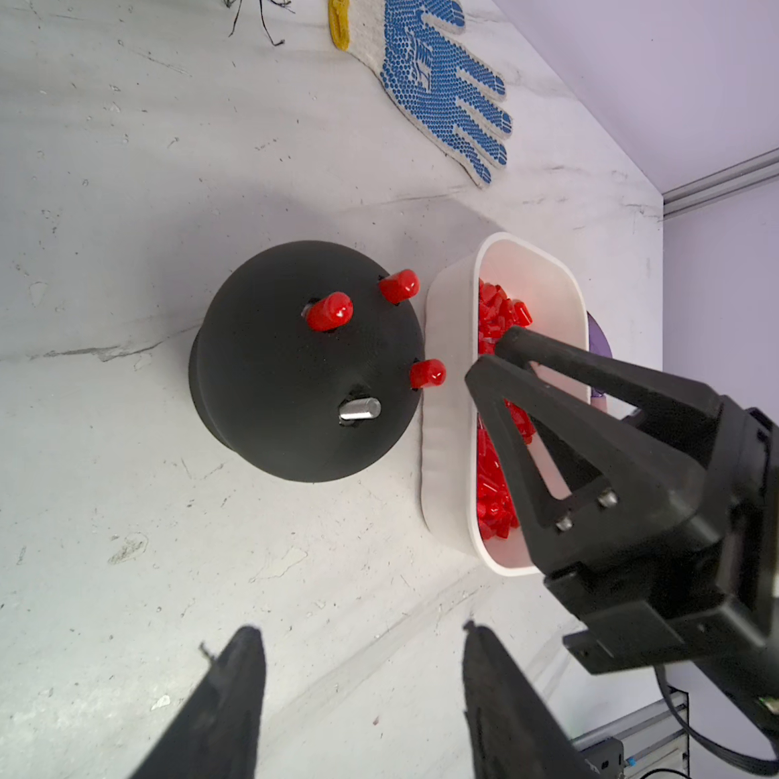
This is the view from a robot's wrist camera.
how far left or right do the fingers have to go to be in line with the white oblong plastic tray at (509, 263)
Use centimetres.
Estimate: 12.2 cm right.
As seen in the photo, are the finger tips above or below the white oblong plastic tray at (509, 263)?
The finger tips appear below the white oblong plastic tray at (509, 263) in the photo.
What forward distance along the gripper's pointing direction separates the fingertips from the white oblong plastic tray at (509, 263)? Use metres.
Roughly 0.343 m ahead of the tips.
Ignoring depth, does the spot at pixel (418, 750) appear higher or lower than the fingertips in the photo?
In the photo, the spot at pixel (418, 750) appears lower than the fingertips.
